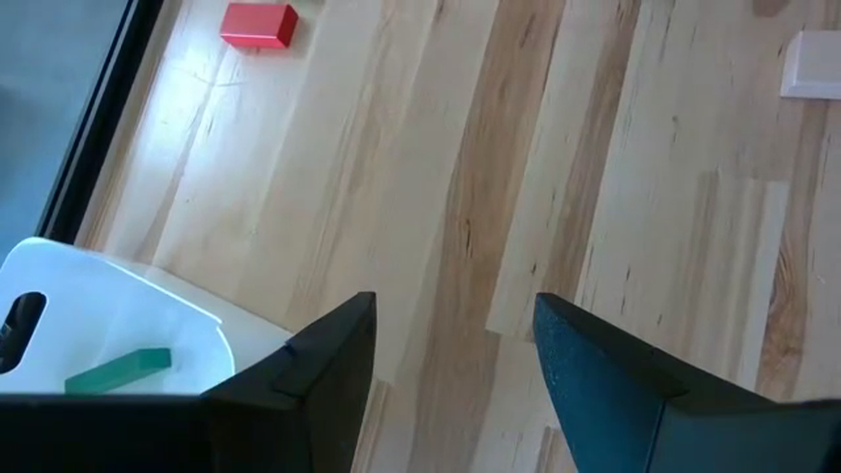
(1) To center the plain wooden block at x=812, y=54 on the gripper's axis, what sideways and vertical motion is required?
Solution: right by 18.2 centimetres; up by 7.0 centimetres
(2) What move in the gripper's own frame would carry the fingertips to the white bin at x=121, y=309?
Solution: left by 24.6 centimetres; down by 10.8 centimetres; forward by 19.3 centimetres
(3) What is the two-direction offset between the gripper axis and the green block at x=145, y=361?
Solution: left by 20.5 centimetres; down by 12.5 centimetres
